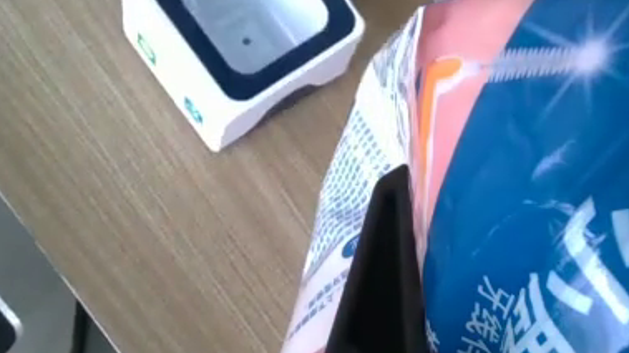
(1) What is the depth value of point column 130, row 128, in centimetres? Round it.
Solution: 35
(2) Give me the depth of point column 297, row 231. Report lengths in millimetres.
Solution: 358
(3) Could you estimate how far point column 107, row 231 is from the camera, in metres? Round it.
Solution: 0.34
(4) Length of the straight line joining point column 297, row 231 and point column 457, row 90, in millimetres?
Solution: 294
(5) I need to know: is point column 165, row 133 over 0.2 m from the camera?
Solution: Yes
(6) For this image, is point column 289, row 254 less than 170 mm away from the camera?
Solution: No
